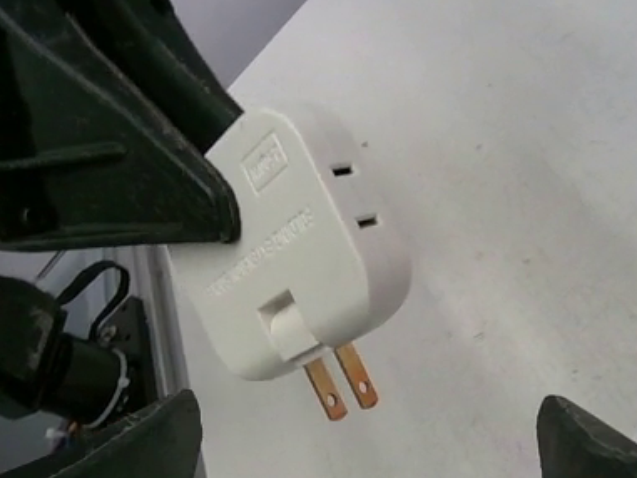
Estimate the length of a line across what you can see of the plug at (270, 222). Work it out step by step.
True size ≈ 5.7 cm
Edge pixels: (226, 133), (334, 349)
Size in the image = √((334 − 226)² + (349 − 133)²) = 241 px
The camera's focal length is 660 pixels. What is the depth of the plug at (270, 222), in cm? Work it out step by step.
Depth = focal length × true size / size in the image = 660 × 5.7 / 241 = 15.6 cm
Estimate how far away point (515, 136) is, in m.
0.377
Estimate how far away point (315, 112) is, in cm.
14.7
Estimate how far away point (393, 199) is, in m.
0.423
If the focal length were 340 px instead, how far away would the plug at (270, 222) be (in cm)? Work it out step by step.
Depth = focal length × true size / size in the image = 340 × 5.7 / 241 = 8.0 cm
